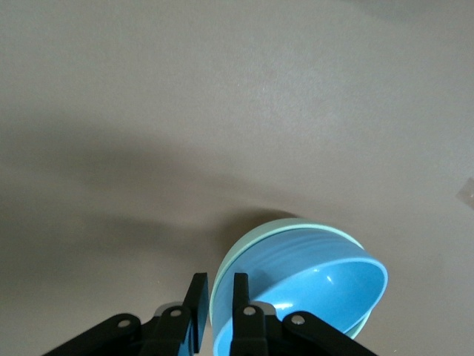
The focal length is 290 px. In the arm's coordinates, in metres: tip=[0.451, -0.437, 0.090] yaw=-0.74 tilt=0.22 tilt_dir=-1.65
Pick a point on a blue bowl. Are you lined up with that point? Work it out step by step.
Blue bowl: pixel (304, 265)
Where the gripper would land: (213, 224)
Offset right in the image ~ 0.051 m
Offset up in the image ~ 0.006 m, ignoring height (the point only appears below the landing spot because of the viewpoint)
Image right, in the arm's axes = (cos(yaw), sin(yaw)) = (cos(-0.74), sin(-0.74)) = (0.738, -0.674)
Image up, in the arm's axes = (-sin(yaw), cos(yaw)) = (0.674, 0.738)
Move = offset right * image right + offset up * image up = 0.051 * (0.738, -0.674) + 0.006 * (0.674, 0.738) = (0.042, -0.030) m
Target = tip + move = (0.451, -0.437) + (0.042, -0.030) = (0.493, -0.467) m
Length of the move = sqrt(0.042**2 + (-0.030)**2) = 0.052 m
Lined up (within 0.02 m)? 0.052 >= 0.02, so no
